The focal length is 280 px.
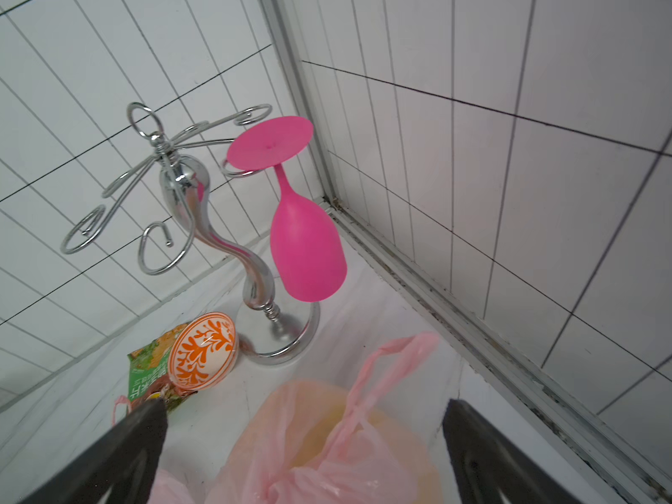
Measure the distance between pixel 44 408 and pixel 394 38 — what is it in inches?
31.12

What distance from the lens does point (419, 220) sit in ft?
1.406

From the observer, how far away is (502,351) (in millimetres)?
395

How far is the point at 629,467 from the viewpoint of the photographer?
0.299 metres

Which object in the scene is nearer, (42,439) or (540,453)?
(540,453)

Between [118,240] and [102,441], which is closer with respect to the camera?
[102,441]

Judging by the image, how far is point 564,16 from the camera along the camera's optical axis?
0.174 meters

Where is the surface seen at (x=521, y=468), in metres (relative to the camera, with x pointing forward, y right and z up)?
(0.069, 0.041, -0.046)

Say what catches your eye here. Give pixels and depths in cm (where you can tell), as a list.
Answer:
- orange-patterned bowl [203, 350]: 44.7 cm
- upturned pink goblet [306, 245]: 28.7 cm
- green snack packet [147, 372]: 44.6 cm
- chrome glass rack [258, 279]

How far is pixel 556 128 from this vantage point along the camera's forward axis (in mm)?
210

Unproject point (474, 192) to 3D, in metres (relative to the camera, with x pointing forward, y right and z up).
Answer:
(0.306, 0.138, 0.056)

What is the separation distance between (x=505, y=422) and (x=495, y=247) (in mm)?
170

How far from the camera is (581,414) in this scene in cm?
33.9

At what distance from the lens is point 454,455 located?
3.78 inches

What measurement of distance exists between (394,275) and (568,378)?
0.232 meters

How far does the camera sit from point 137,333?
0.538 m

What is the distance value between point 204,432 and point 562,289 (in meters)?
0.454

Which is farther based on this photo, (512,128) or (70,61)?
(70,61)
